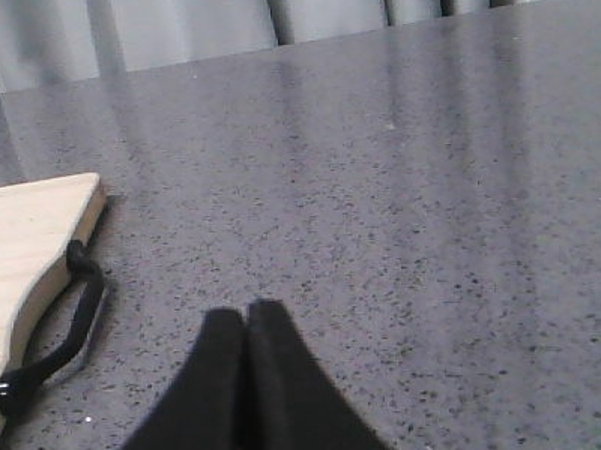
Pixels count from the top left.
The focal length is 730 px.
the black loop handle depth estimate: 264 millimetres
wrist-cam gripper alignment to the black loop handle: 83 millimetres left, then 98 millimetres down
